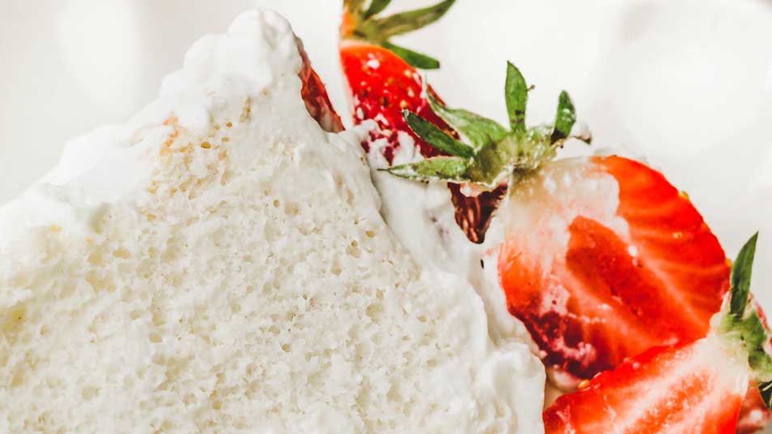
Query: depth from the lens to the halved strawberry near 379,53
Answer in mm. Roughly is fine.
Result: 252 mm
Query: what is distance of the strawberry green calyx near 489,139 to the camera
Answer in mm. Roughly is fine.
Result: 242 mm
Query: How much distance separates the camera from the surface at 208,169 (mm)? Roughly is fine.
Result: 231 mm
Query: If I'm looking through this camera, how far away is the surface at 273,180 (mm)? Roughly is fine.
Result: 234 mm
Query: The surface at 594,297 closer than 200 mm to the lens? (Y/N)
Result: N
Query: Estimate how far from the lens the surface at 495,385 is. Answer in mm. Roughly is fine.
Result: 239 mm
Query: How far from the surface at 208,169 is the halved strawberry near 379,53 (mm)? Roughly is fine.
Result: 34 mm
